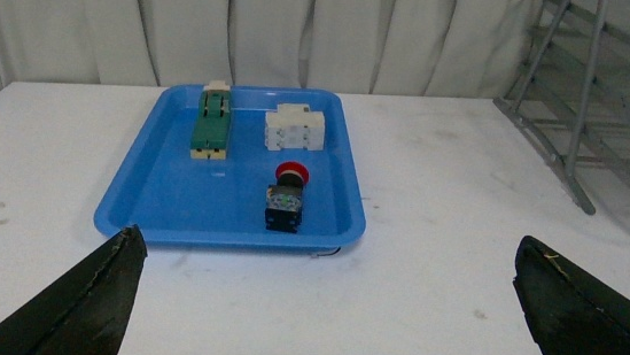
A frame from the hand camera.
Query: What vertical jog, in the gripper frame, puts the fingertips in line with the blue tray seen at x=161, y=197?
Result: Move the gripper 24.9 cm down.
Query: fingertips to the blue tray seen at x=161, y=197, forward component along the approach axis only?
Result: Around 33.6 cm to go.
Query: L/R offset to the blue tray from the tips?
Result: Estimate: 14.3 cm to the left.
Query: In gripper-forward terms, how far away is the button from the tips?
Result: 30.4 cm more.
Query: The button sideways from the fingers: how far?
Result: I'd say 0.3 cm to the left.
